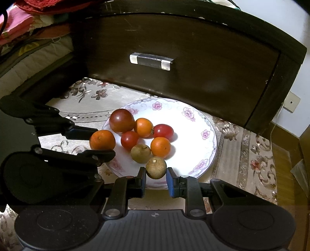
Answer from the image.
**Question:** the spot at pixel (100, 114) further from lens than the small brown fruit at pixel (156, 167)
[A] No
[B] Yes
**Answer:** B

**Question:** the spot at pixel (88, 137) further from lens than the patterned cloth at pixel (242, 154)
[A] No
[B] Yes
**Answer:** A

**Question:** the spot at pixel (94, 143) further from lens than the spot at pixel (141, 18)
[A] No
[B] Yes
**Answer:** A

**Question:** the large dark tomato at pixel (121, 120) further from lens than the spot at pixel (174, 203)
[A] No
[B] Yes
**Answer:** B

